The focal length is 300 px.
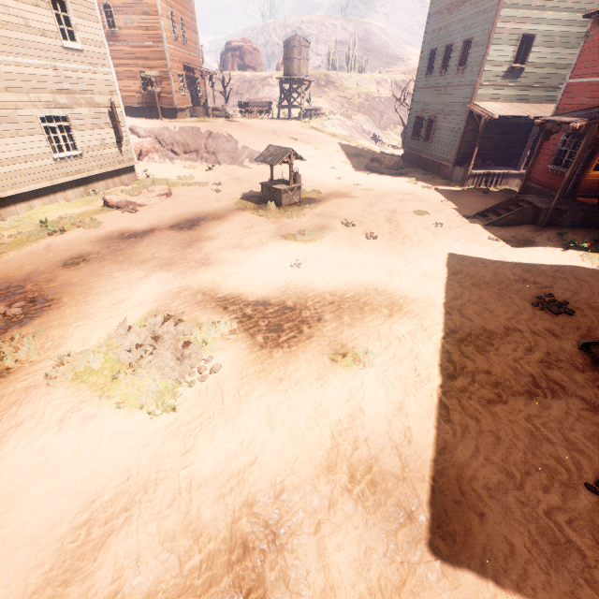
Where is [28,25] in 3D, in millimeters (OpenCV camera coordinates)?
(-9824, -9926, 10859)

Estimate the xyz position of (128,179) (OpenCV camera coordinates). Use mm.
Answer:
(-9392, -6613, 16469)

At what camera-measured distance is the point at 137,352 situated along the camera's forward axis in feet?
16.7

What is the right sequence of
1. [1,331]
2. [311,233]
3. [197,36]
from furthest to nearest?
[197,36], [311,233], [1,331]

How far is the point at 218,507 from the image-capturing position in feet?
11.8

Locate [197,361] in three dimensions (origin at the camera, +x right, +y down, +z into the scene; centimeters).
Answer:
(-175, 107, 512)

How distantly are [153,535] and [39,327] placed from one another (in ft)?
17.2

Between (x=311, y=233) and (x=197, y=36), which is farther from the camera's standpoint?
(x=197, y=36)

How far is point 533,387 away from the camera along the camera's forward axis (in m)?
5.16

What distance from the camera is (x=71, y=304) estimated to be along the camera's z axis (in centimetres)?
698

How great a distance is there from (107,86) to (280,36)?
7343 cm

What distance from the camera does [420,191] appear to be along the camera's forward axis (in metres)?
16.5

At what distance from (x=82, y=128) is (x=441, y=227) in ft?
52.7

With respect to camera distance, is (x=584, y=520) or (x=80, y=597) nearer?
(x=80, y=597)

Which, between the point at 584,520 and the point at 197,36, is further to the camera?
the point at 197,36

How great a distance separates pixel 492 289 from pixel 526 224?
19.9 ft

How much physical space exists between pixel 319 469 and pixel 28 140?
15378 millimetres

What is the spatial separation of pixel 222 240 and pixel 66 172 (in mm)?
8625

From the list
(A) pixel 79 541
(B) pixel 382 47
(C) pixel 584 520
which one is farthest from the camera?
(B) pixel 382 47

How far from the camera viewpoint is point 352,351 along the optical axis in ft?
19.0

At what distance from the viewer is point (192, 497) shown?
3.66m

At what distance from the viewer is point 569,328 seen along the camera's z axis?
21.6ft

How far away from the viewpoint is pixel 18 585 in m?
2.98
